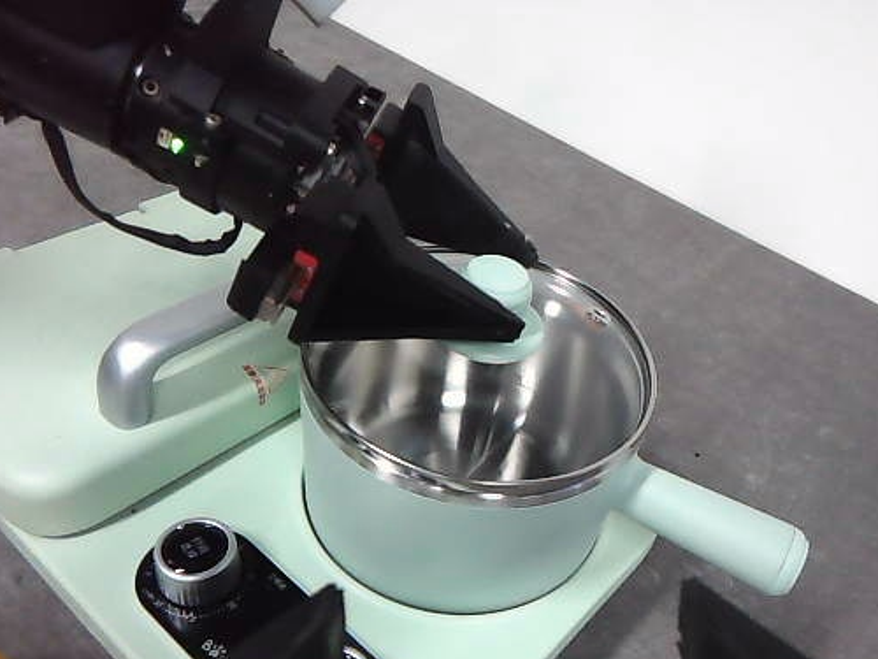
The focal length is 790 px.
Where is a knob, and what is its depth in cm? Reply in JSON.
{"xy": [199, 549], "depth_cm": 33.5}
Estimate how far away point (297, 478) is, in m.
0.396
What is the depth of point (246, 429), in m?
0.399
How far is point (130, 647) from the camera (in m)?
0.322
